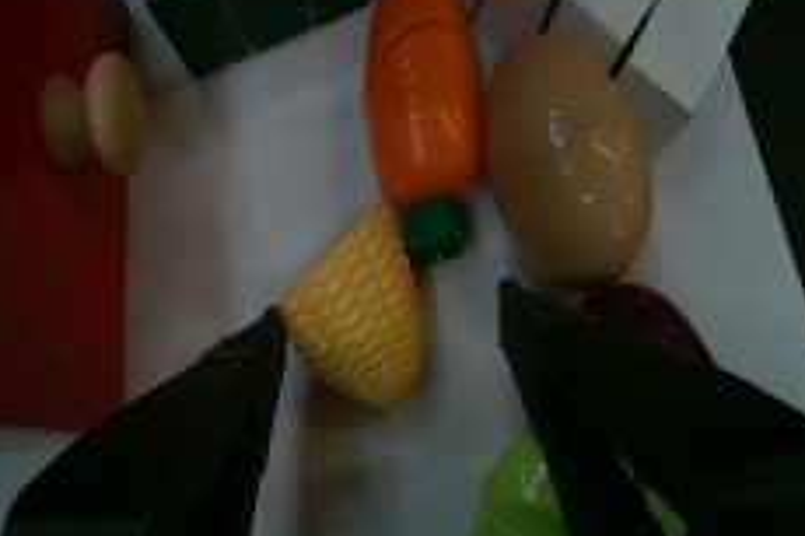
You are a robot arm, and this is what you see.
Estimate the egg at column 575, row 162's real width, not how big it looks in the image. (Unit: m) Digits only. 0.037
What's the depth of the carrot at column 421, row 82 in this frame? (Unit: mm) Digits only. 146
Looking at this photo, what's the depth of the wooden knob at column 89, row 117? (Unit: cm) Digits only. 12.5
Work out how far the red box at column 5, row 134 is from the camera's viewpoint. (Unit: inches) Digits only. 4.5
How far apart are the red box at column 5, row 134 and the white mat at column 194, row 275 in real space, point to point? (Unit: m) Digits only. 0.067
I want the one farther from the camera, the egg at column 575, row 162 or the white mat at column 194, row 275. white mat
